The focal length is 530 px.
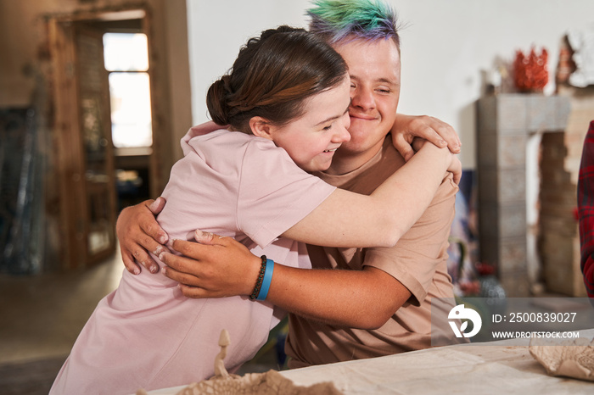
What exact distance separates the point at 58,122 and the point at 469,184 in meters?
4.69

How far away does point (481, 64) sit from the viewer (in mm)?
4812

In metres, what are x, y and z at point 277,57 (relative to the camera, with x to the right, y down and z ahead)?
(-0.04, -0.31, 1.17)

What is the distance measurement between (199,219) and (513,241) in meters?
4.29

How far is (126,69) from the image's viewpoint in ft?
32.6

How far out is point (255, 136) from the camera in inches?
48.9

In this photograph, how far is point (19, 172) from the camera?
19.7ft

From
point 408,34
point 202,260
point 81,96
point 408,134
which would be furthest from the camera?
point 81,96

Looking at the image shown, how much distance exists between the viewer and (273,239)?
109cm

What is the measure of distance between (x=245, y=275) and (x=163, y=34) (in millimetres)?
4749

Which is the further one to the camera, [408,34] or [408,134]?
[408,34]

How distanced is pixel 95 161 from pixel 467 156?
4.59 meters

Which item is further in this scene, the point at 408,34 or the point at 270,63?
the point at 408,34

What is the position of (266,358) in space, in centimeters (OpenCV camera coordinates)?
(-22, 118, 388)

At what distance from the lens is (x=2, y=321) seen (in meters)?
4.49

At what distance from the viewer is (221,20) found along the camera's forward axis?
12.1ft

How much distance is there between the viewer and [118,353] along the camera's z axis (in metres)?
1.15

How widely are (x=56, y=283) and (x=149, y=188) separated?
166 inches

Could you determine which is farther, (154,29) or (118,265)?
(118,265)

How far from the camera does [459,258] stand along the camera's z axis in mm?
4484

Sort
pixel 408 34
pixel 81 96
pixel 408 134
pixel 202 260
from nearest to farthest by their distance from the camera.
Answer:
1. pixel 202 260
2. pixel 408 134
3. pixel 408 34
4. pixel 81 96

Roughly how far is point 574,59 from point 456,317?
450 centimetres

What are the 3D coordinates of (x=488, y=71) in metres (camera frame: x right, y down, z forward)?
(1.76, -1.16, 4.84)
